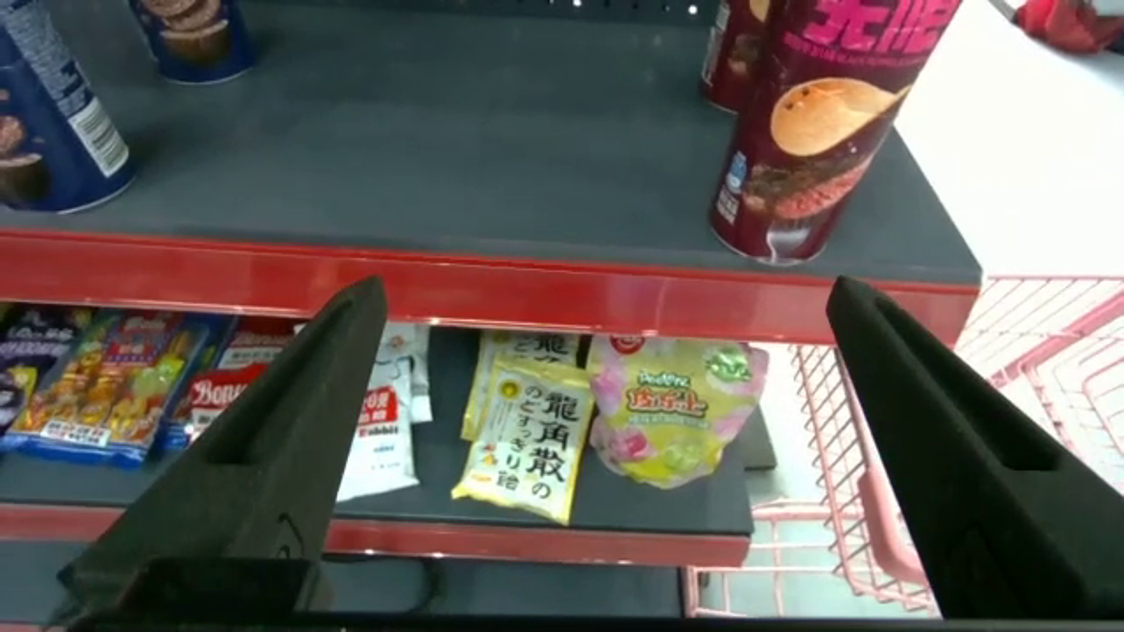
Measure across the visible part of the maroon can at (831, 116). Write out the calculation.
Physical size ~ 6.3 cm
Endpoints: (751, 72), (879, 143)
Size in pixels = sqrt((879 - 751)**2 + (143 - 72)**2) = 146 px
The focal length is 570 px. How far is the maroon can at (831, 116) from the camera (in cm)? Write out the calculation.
Depth = focal length * physical size / size in pixels = 570 * 6.3 / 146 = 24.6 cm
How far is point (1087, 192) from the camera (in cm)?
203.2
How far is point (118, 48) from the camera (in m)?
0.43
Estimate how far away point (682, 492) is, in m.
0.66
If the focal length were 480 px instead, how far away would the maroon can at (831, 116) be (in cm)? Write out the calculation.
Depth = focal length * physical size / size in pixels = 480 * 6.3 / 146 = 20.7 cm
